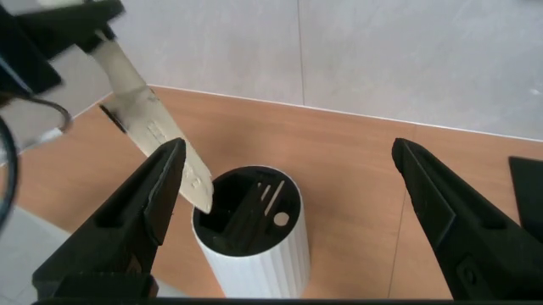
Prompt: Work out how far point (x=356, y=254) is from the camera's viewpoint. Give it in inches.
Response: About 20.1 in.

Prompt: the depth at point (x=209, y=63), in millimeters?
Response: About 906 mm.

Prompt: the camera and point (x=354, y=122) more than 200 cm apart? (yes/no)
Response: No.

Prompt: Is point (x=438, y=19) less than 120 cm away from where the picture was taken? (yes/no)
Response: Yes.

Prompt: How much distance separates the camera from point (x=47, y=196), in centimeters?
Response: About 78.3 cm.

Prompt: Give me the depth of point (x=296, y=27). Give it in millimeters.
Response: About 689 mm.

